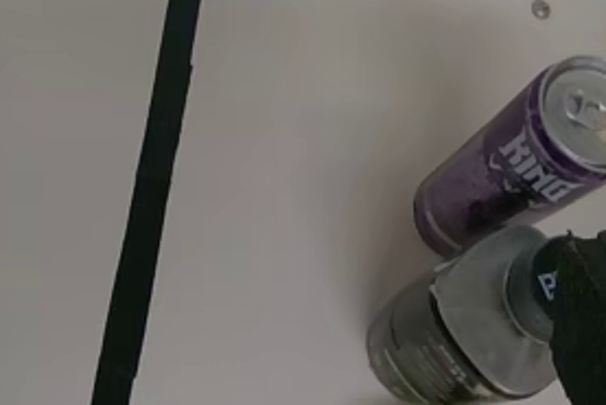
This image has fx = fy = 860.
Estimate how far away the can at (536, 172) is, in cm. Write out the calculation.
True size ≈ 5.2 cm
Opposite edges: (501, 109), (556, 209)
Apparent size = sqrt((556 - 501)^2 + (209 - 109)^2) = 114 px
Depth = focal length * true size / apparent size = 860 * 5.2 / 114 = 39.2 cm
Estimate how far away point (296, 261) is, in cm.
47.4
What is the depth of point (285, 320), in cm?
46.2
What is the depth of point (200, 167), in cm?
47.6
